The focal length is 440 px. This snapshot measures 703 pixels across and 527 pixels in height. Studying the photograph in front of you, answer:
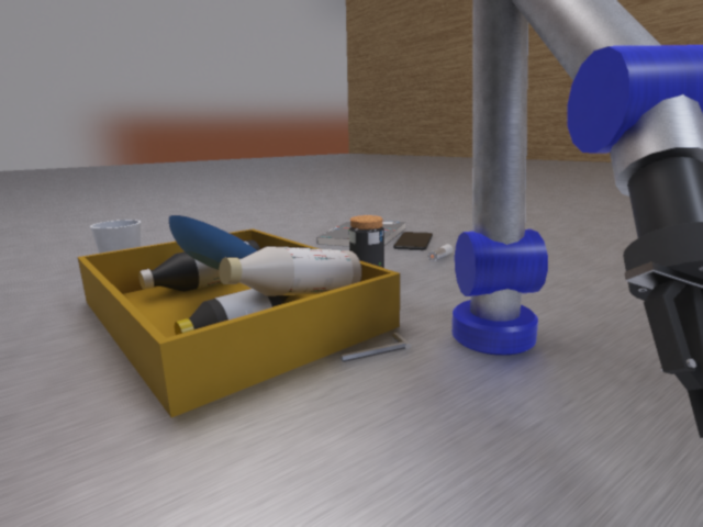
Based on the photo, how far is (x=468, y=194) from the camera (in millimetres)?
1822

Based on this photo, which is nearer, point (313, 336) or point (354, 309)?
point (313, 336)

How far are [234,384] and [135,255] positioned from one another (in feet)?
1.299

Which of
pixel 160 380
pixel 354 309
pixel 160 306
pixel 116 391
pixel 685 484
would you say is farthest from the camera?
pixel 160 306

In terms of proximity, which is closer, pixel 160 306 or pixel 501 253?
pixel 501 253

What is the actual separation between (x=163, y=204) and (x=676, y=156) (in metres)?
1.731

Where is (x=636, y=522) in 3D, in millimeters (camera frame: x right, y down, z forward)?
(186, 169, 290)

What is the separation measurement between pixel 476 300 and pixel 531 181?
1934 mm

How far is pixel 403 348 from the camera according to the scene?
529 millimetres

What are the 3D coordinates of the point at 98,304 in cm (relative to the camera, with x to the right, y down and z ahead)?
(-35.0, 5.7, 61.4)

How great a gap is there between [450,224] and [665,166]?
957mm

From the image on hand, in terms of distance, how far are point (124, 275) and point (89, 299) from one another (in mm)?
70

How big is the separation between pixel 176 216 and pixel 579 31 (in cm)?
49.5

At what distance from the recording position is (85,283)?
674 mm

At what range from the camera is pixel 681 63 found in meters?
0.305

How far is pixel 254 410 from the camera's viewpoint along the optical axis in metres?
0.418

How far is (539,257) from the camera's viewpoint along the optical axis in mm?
492

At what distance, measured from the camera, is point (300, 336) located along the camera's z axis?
0.486 meters

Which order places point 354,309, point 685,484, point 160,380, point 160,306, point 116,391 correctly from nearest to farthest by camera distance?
1. point 685,484
2. point 160,380
3. point 116,391
4. point 354,309
5. point 160,306

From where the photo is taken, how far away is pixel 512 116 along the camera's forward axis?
0.478 metres

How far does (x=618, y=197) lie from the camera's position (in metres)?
1.677

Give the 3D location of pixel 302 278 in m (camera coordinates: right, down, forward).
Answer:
(-0.059, 0.018, 0.534)

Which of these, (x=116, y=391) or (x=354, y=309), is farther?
(x=354, y=309)
